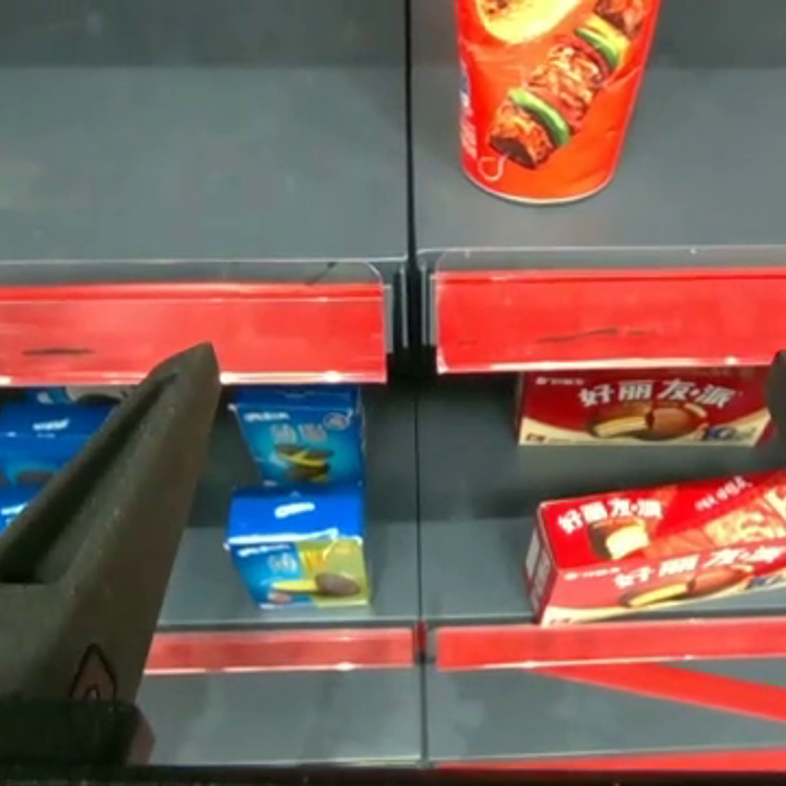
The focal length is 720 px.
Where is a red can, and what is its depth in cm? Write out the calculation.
Pixel: (553, 53)
Endpoints: (461, 101), (634, 101)
Size in the image = 634 − 461 = 173 px
True size ≈ 7.1 cm
Depth = focal length × true size / size in the image = 720 × 7.1 / 173 = 29.5 cm
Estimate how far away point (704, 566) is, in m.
0.549
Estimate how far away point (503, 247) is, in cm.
29.8
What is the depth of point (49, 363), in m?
0.303
